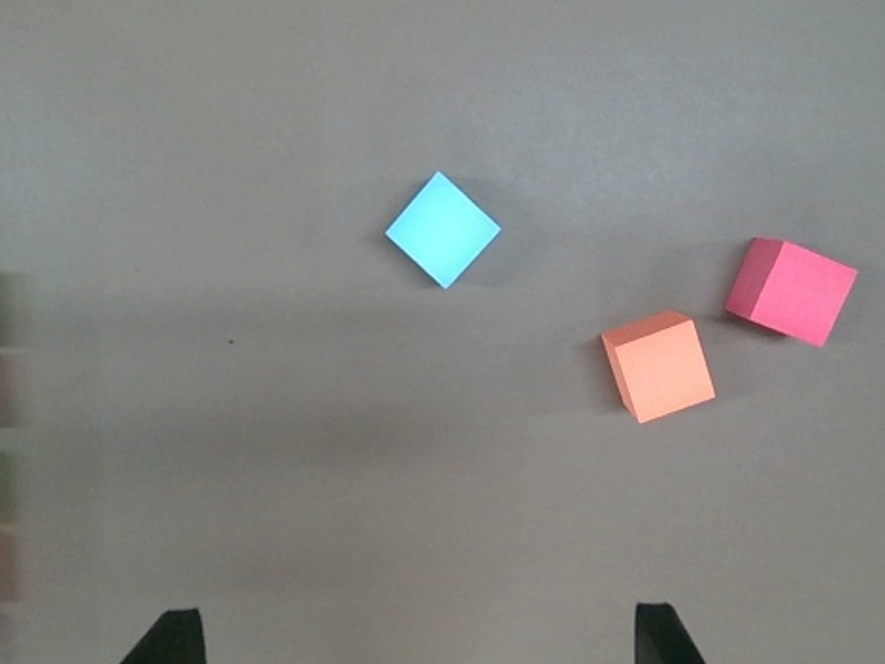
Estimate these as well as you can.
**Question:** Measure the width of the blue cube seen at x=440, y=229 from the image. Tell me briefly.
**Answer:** Around 6 centimetres across.

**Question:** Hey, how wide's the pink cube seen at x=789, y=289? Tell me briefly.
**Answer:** I'd put it at 8 centimetres.

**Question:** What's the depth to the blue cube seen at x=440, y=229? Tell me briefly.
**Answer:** Its depth is about 52 centimetres.

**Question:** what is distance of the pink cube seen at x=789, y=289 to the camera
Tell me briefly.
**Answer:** 53 centimetres from the camera.

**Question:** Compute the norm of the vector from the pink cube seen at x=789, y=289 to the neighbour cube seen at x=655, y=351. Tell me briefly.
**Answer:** That's roughly 11 centimetres.

